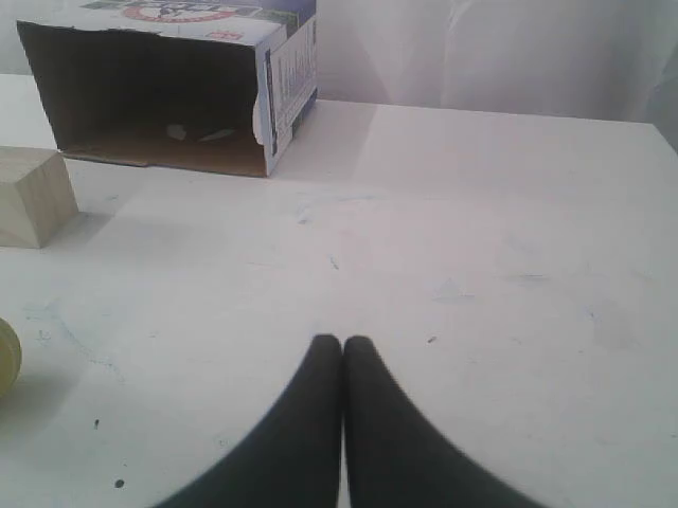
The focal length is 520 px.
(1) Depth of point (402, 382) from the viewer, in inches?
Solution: 13.0 in
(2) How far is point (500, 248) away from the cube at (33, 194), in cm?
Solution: 39.5 cm
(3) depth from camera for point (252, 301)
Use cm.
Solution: 39.3 cm
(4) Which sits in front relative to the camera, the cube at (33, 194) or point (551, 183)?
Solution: The cube at (33, 194)
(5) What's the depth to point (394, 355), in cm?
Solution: 35.0 cm
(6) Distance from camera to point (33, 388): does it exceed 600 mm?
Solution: No
